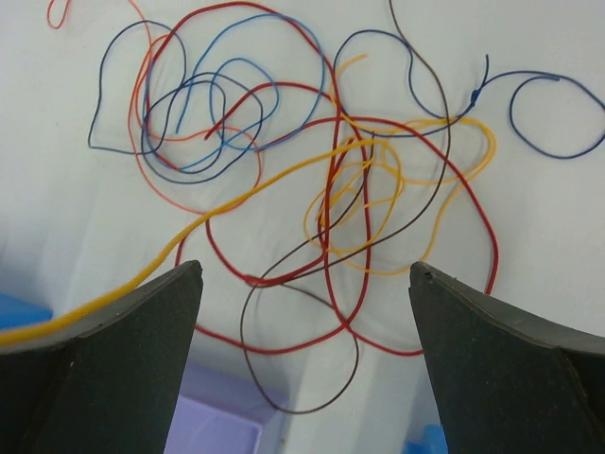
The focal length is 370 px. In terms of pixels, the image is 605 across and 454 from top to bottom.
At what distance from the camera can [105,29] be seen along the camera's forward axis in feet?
1.293

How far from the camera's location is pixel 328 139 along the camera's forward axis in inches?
12.59

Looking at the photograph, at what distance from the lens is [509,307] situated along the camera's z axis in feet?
0.315

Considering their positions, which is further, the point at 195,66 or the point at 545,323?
the point at 195,66

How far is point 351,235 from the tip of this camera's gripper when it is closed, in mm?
158

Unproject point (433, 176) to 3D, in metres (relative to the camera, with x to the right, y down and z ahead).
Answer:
(0.102, -0.042, 0.296)

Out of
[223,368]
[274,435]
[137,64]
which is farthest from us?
[137,64]

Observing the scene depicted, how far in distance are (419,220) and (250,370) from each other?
0.183 m

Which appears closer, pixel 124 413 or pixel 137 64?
pixel 124 413

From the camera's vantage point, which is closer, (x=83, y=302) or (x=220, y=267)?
(x=220, y=267)

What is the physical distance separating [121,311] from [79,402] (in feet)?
0.086

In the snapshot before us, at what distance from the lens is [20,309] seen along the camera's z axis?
12.92 inches

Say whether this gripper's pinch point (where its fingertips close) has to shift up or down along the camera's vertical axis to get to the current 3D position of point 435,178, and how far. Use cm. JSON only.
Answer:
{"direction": "up", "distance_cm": 5.8}

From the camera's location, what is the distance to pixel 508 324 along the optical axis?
84 mm

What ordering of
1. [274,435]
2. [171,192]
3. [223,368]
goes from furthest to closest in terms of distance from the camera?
1. [171,192]
2. [223,368]
3. [274,435]

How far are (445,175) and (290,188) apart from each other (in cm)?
12.8

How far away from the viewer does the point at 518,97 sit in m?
0.291

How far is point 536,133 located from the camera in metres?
0.284

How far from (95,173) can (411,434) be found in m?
0.368

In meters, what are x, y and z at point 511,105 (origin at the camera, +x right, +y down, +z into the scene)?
(0.163, -0.099, 0.291)

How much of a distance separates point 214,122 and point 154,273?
150 millimetres

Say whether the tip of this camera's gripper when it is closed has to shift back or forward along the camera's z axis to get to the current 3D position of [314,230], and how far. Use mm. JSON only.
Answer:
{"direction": "forward", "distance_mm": 160}

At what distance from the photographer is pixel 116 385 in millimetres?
85

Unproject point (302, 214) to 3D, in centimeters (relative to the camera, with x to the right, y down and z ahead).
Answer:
(-0.4, -1.3, 31.4)

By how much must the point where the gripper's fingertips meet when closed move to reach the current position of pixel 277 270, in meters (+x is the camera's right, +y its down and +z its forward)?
(-0.023, 0.017, 0.162)

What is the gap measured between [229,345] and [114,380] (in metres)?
0.236

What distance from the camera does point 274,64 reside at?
0.343 meters
